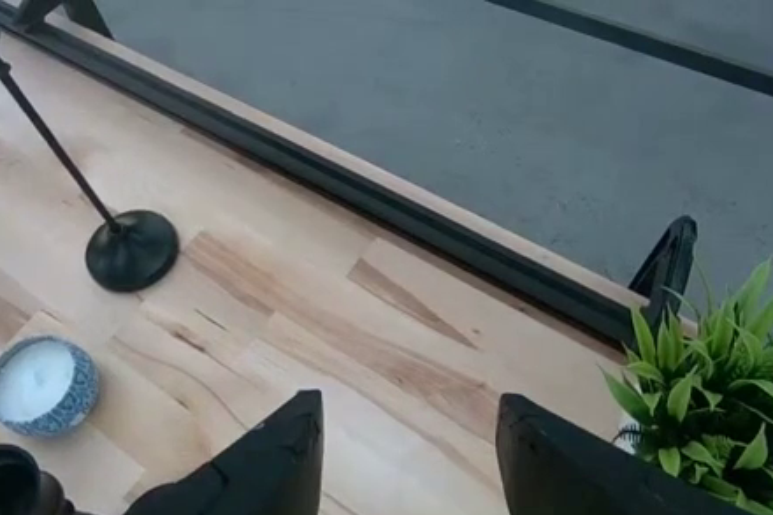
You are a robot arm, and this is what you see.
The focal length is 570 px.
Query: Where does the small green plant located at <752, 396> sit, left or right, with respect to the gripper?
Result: Right
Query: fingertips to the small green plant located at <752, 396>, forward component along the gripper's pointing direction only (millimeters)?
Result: Approx. 92 millimeters
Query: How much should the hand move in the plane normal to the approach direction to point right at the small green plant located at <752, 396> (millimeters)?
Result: 137 millimeters to the right; 46 millimeters down
